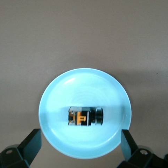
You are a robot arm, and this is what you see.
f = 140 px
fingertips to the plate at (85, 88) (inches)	5
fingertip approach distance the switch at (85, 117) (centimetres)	9
